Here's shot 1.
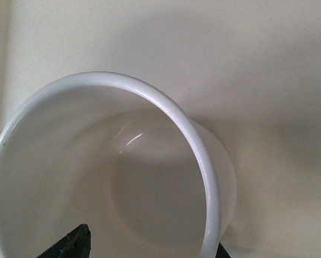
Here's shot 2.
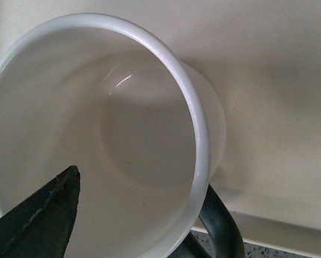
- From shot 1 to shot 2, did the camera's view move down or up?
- Down.
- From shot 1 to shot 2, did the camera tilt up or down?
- Down.
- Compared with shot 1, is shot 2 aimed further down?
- Yes.
